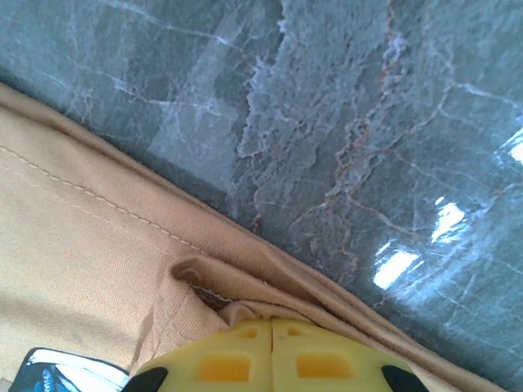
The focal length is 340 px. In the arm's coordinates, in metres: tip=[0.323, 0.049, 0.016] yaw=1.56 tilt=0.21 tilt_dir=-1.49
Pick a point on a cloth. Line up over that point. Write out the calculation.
Cloth: pixel (119, 270)
Spot straight below the gripper: (275, 326)
Gap right in the picture ~ -0.044 m
Gap up in the picture ~ 0.015 m
Picture right, in the arm's axes = (cos(yaw), sin(yaw)) = (cos(1.56), sin(1.56)) = (0.011, 1.000)
Picture up, in the arm's axes = (-sin(yaw), cos(yaw)) = (-1.000, 0.011)
Move = gap right * picture right + gap up * picture up = -0.044 * (0.011, 1.000) + 0.015 * (-1.000, 0.011) = (-0.015, -0.044) m
Target = tip + move = (0.323, 0.049) + (-0.015, -0.044) = (0.308, 0.005) m
Distance to move = sqrt((-0.015)**2 + (-0.044)**2) = 0.046 m
Already lined up (within 0.02 m)? 0.046 >= 0.02, so no
